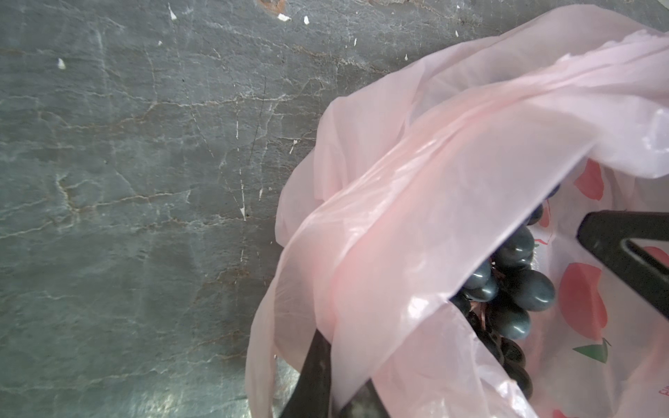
Please tell me whether pixel x=181, y=263 or pixel x=312, y=68 is farther from the camera.
Pixel x=312, y=68

Which would the camera see as farther away: pixel x=171, y=308 or pixel x=227, y=68?
Pixel x=227, y=68

Distance from camera to pixel x=231, y=288: does it exceed 5 cm? Yes or no?
Yes

For this image, determine the depth of pixel x=112, y=59. Measure in cm.
11.3 cm

I'm wondering how far pixel x=227, y=68 is from pixel x=125, y=366. Measure in cm.
14.0 cm

Range to pixel x=125, y=366? Measure in cm.
9.9 cm

